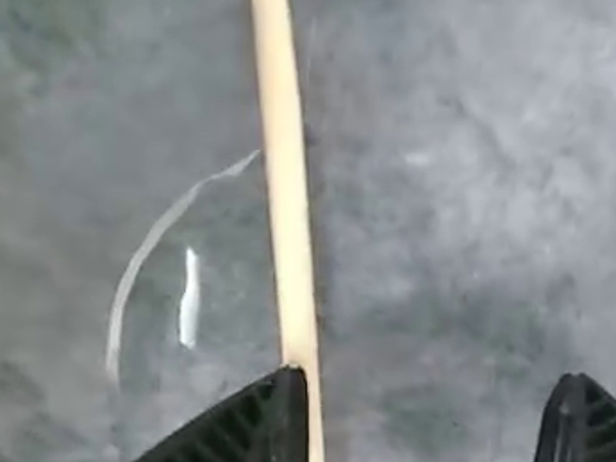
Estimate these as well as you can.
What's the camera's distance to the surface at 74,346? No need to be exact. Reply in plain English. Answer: The depth is 134 mm.
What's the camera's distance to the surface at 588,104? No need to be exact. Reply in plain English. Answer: Approximately 114 mm.
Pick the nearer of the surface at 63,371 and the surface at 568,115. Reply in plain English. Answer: Should be the surface at 568,115.
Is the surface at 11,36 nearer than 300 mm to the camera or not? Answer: yep
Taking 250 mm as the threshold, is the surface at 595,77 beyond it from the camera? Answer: nope
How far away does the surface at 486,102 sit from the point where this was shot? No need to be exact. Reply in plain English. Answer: 115 mm.
